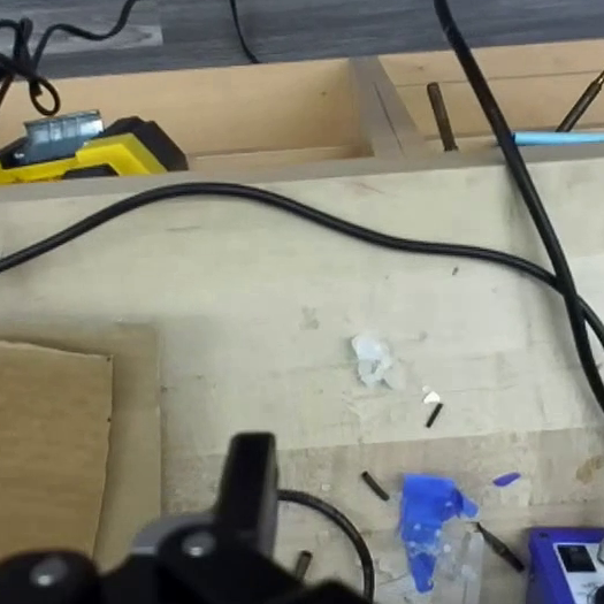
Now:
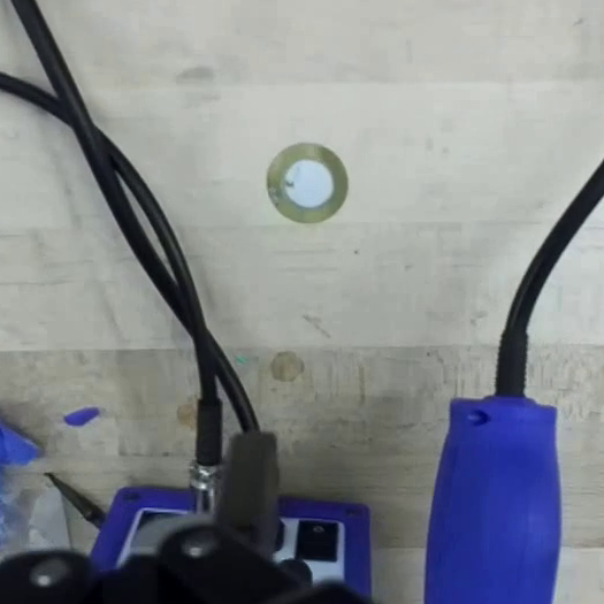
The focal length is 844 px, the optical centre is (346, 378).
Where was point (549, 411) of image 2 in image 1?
out of view
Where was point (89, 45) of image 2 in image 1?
[562, 231]
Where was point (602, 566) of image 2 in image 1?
out of view
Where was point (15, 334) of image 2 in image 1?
[470, 424]
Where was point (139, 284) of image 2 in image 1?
[565, 384]
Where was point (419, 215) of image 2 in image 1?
out of view
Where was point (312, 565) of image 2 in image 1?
out of view
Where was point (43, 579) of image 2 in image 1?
on the gripper
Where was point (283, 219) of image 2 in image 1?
out of view
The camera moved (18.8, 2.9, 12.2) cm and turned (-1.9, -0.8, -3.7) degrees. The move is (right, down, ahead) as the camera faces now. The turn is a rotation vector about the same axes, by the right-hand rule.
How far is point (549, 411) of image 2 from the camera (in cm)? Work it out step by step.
Same point in image 1: out of view, so can't triangulate
Estimated depth ≈ 25.0 cm
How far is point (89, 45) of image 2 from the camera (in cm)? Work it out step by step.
Same point in image 1: (562, 231)
Lens distortion: small
With the camera's turn undone = (562, 231) rotated by (1.9, 0.8, 3.7) degrees = (586, 216)
Shift in x = 586 − 89 = 497 px
Pixels from centre = 586 − 346 = 240 px
Depth = (focal length × move right − pixels from centre × move ahead) / shift = (844 × 18.8 − 240 × 12.2) / 497 = (15867.2 − 2928) / 497 = 12939.2 / 497 = 26.0 cm
